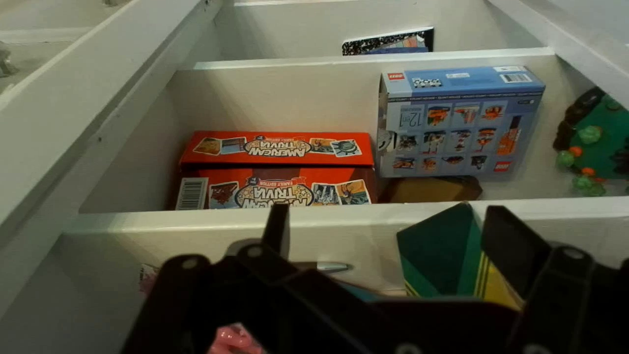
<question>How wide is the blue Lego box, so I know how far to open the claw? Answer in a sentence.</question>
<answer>Edge to edge, the blue Lego box spans 19.7 cm.</answer>
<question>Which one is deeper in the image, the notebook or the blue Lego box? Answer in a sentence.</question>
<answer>Between the blue Lego box and the notebook, the more distant from the lens is the notebook.</answer>
